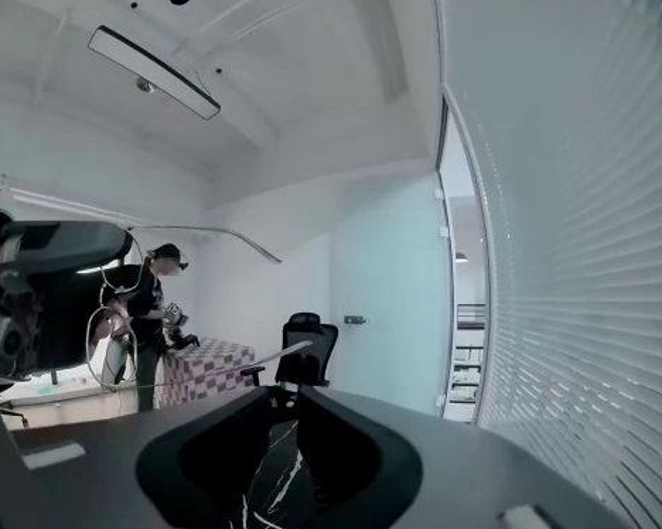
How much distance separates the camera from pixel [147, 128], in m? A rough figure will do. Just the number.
2.21

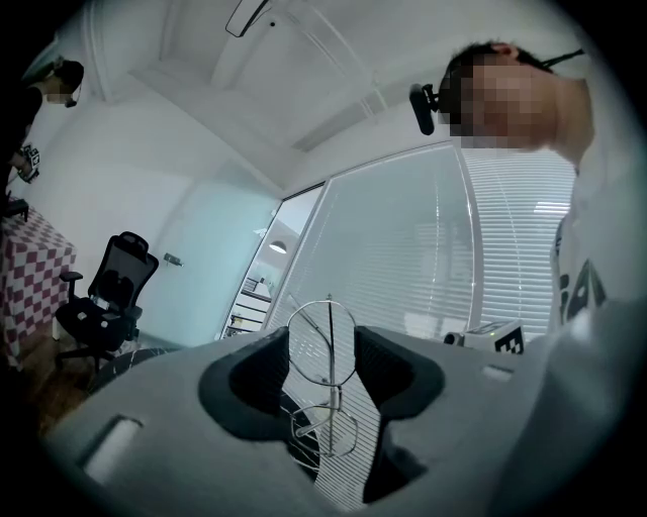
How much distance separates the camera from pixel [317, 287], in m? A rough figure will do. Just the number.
0.91

